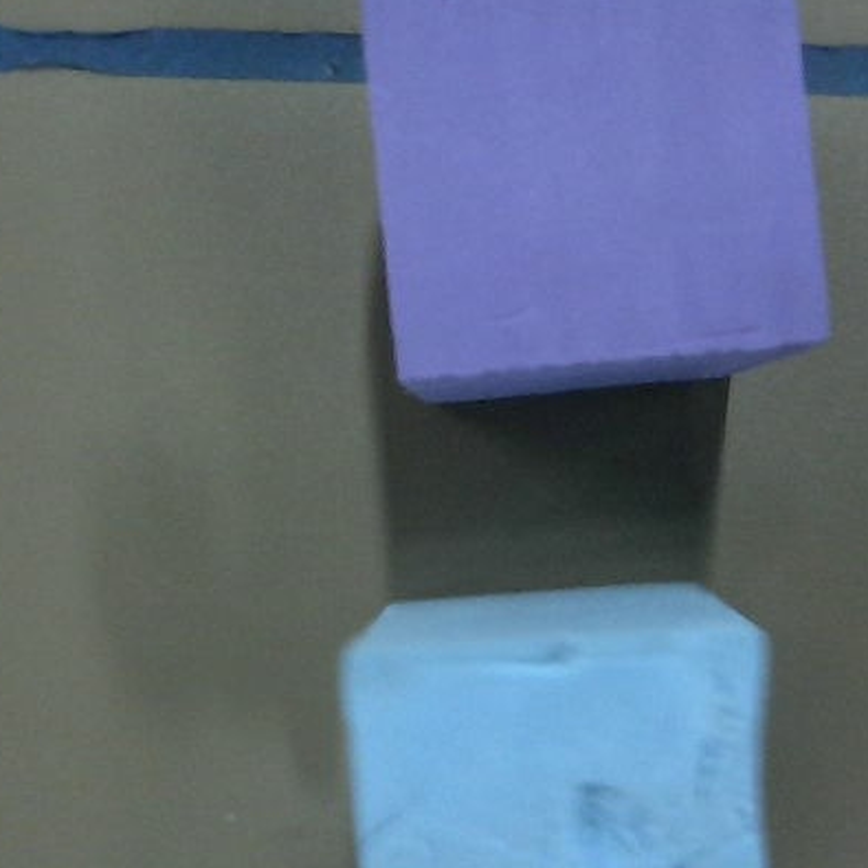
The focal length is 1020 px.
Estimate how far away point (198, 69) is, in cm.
20.2
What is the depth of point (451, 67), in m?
0.14
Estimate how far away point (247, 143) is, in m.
0.20
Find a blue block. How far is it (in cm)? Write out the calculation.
Position in the image: (559, 772)
Endpoints: (352, 782), (761, 769)
Size in pixels = √((761 − 352)² + (782 − 769)²) = 409 px
Real size ≈ 5.5 cm
Distance = focal length × real size ÷ size in pixels = 1020 × 5.5 ÷ 409 = 13.7 cm
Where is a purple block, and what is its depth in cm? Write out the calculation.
Position in the image: (592, 154)
Endpoints: (379, 184), (809, 139)
Size in pixels = √((809 − 379)² + (184 − 139)²) = 432 px
Real size ≈ 5.9 cm
Distance = focal length × real size ÷ size in pixels = 1020 × 5.9 ÷ 432 = 13.9 cm
